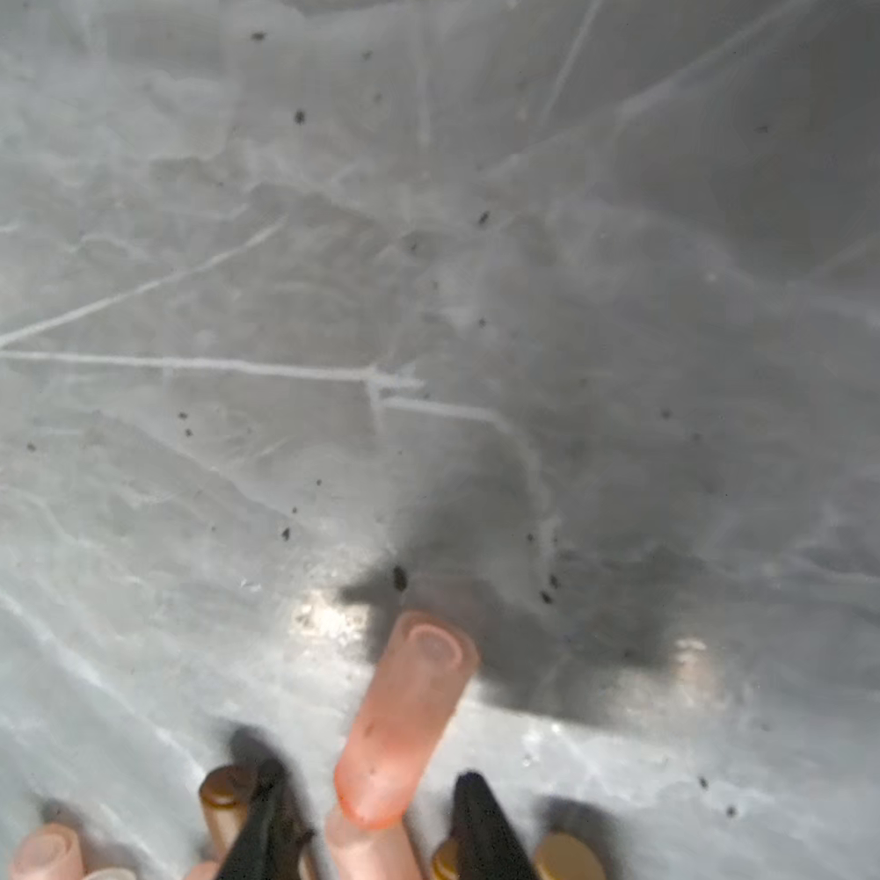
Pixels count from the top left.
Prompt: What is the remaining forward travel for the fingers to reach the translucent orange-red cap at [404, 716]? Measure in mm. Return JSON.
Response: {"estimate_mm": 11}

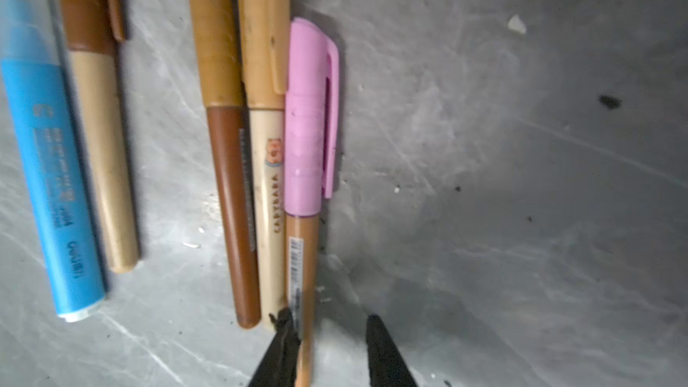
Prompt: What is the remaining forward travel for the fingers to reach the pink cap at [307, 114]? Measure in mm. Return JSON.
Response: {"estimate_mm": 22}

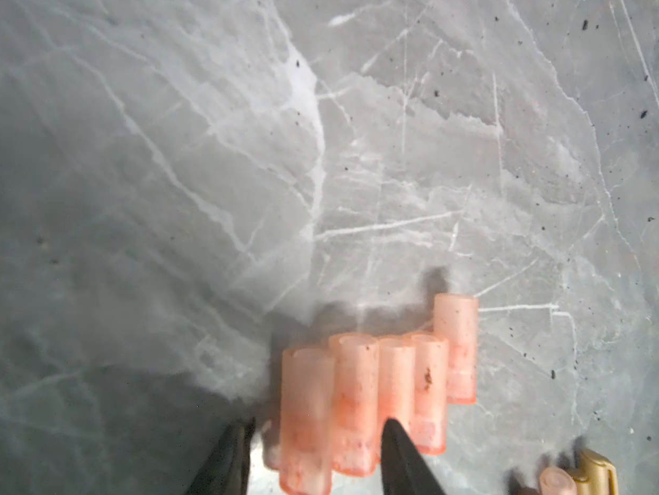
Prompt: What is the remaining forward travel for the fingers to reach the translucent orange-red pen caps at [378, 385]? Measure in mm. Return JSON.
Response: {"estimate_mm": 16}

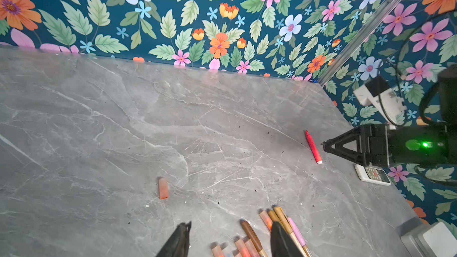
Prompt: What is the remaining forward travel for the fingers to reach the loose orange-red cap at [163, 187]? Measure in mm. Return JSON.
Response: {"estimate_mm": 189}

